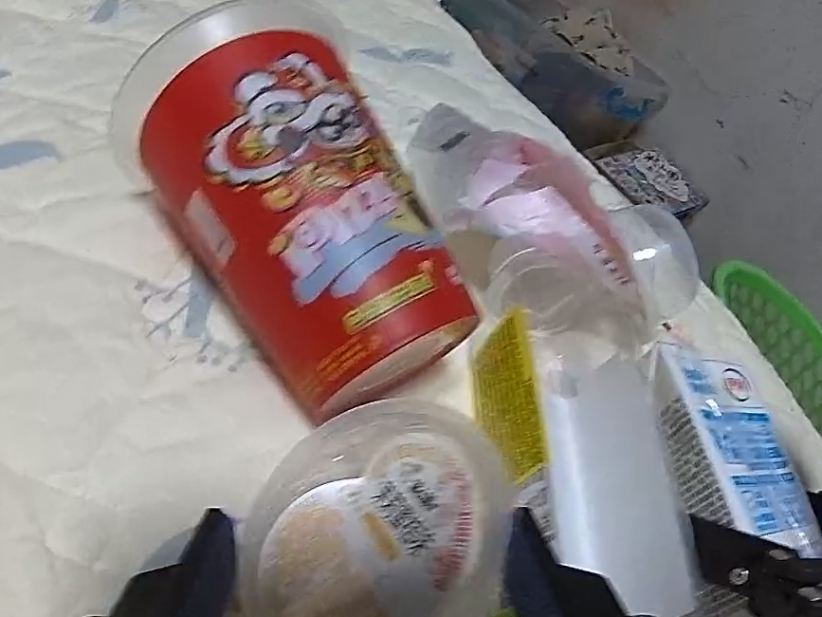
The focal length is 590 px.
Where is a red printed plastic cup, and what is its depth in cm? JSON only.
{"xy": [269, 162], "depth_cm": 14.4}
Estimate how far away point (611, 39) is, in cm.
90.6
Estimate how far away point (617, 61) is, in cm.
90.5
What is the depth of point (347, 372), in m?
0.144
